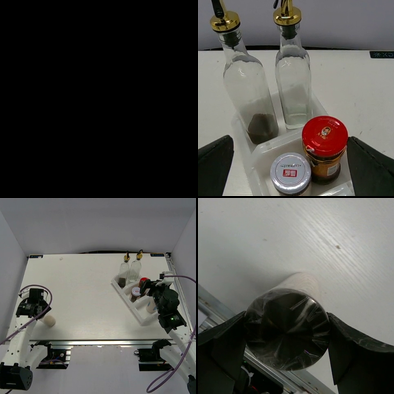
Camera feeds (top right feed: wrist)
Q: how far the silver-lidded shaker at 291,173 from gripper fingers
Measure in m. Number only.
A: 0.172
Q: How far the fingers are from the red-lidded jar at 324,146? Measure in m. Number only.
A: 0.145
